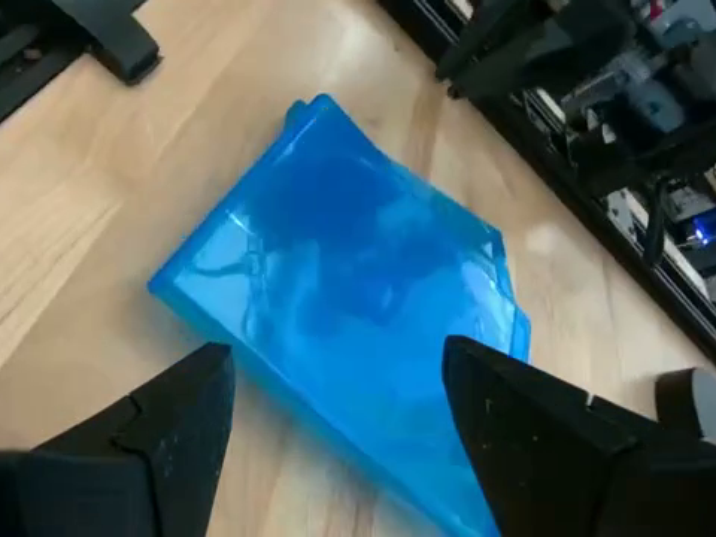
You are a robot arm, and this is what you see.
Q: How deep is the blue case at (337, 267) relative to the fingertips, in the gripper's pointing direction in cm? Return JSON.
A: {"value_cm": 8.4}
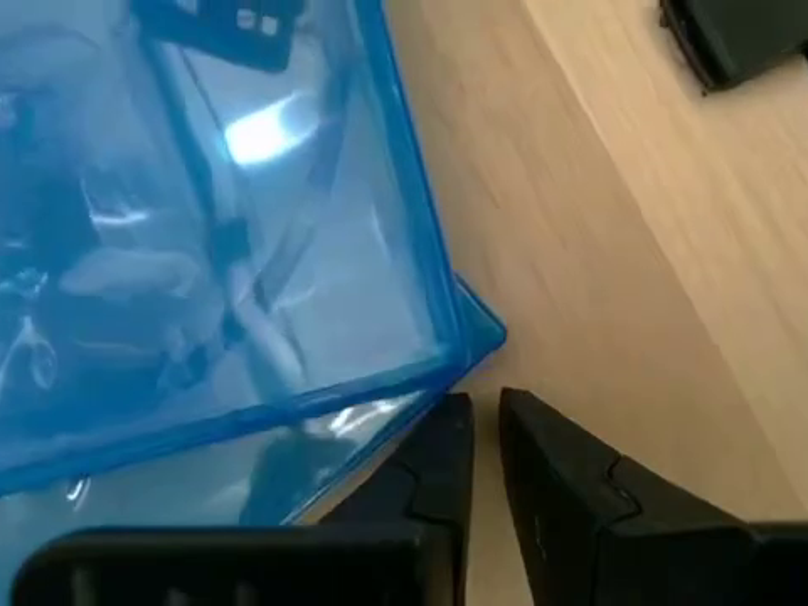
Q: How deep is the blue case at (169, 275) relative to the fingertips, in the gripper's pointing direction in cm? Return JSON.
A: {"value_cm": 1.0}
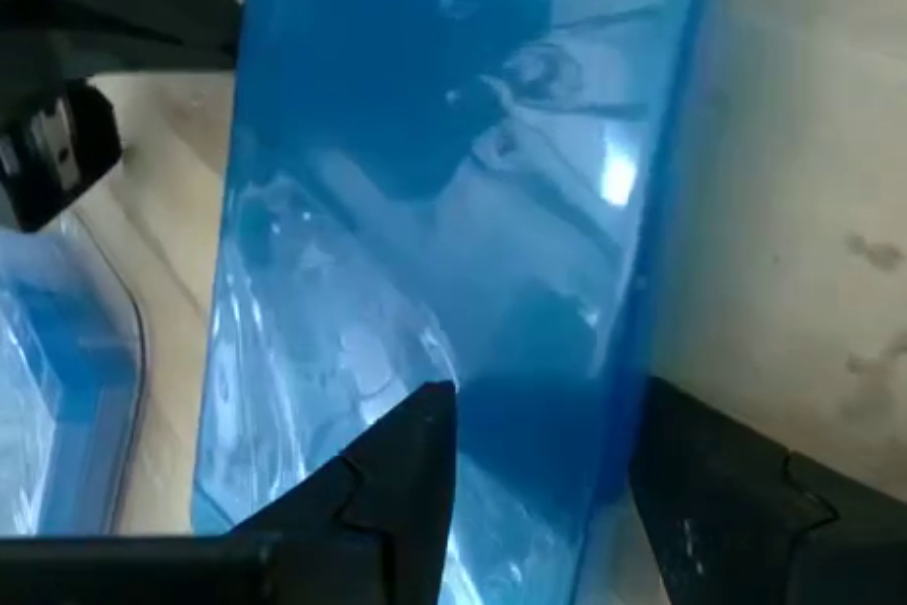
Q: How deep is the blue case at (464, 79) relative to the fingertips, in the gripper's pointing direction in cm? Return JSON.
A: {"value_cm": 2.2}
